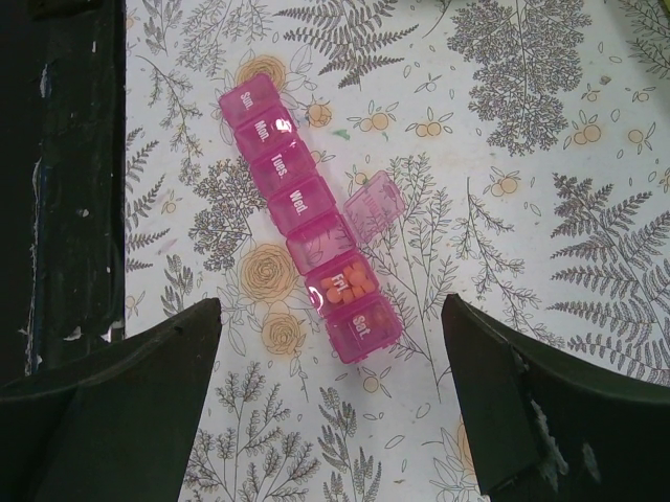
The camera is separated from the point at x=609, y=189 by 24.3 cm.
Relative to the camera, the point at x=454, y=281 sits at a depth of 25.0 cm.
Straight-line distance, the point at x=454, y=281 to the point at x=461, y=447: 9.5 cm.
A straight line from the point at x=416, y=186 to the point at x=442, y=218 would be 2.7 cm long.
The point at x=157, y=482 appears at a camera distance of 9.8 cm.
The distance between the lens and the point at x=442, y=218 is 25.9 cm.
